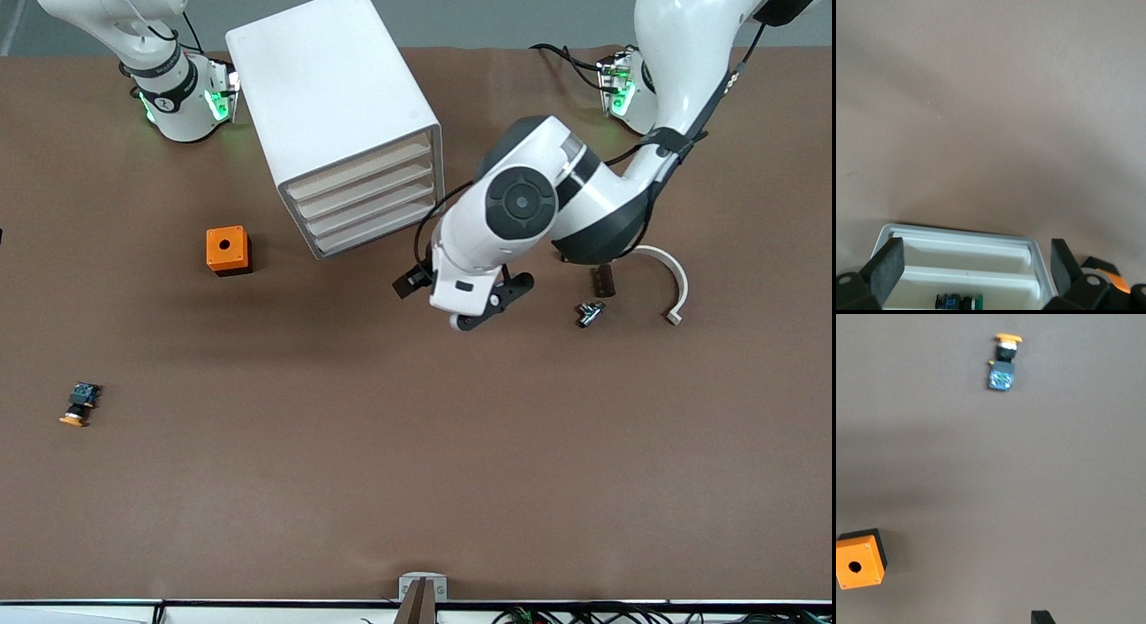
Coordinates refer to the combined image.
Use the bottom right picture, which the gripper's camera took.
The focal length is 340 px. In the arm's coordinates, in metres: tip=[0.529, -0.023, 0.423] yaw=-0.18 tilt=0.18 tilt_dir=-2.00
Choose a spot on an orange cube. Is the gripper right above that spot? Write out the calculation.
Orange cube: pixel (856, 562)
Going straight down, the gripper lands at: (954, 455)
Error right in the picture ≈ -0.169 m
Error up in the picture ≈ -0.172 m
Picture right, in the arm's axes = (cos(yaw), sin(yaw)) = (cos(-0.18), sin(-0.18)) = (0.984, -0.179)
Picture up, in the arm's axes = (-sin(yaw), cos(yaw)) = (0.179, 0.984)
Move = error right × picture right + error up × picture up = -0.169 × (0.984, -0.179) + (-0.172) × (0.179, 0.984) = (-0.197, -0.139) m
Goal = tip + move = (0.529, -0.023) + (-0.197, -0.139) = (0.332, -0.162) m
Length of the move = √((-0.197)² + (-0.139)²) = 0.241 m
Lined up (within 0.02 m)? 0.241 ≥ 0.02, so no
